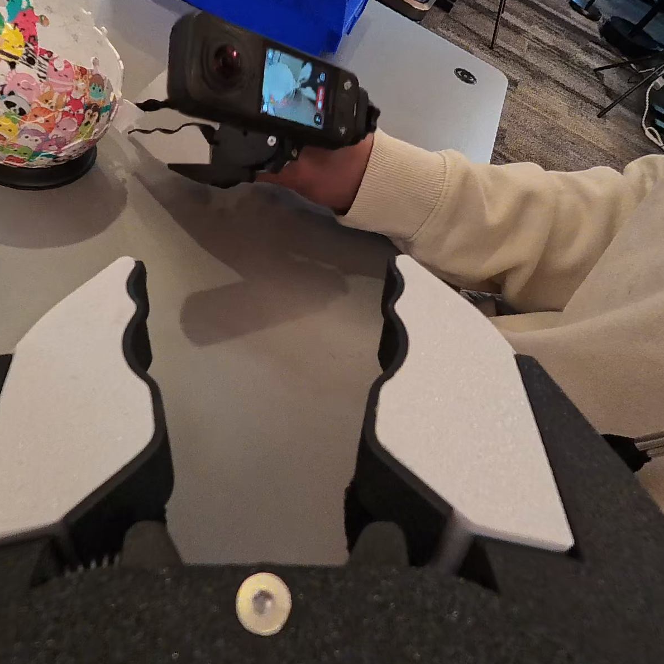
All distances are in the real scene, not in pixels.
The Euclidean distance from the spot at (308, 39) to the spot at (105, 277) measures 19.0 in.
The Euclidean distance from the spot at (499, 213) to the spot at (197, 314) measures 9.5 in.
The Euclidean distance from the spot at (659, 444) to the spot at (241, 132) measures 11.6 in.
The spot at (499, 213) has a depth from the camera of 14.1 in.
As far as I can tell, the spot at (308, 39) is 18.5 in from the camera.
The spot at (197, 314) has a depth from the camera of 11.9 in.
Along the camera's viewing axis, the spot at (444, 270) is 15.4 in out.
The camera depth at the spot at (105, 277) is 4.1 in.
